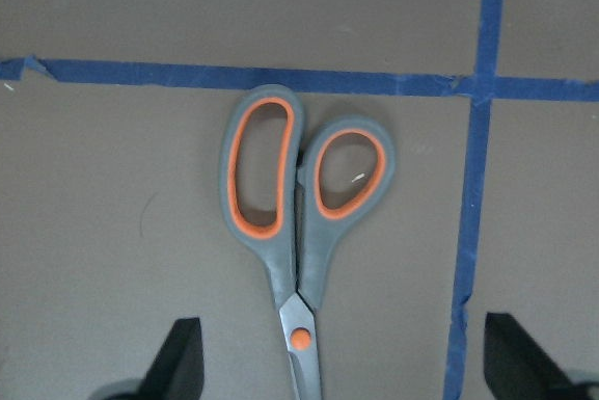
The lateral offset of the scissors from the gripper fingertips is 0.6 inches left.
Looking down the gripper's axis, the fingertips are behind the scissors by 2.7 inches.
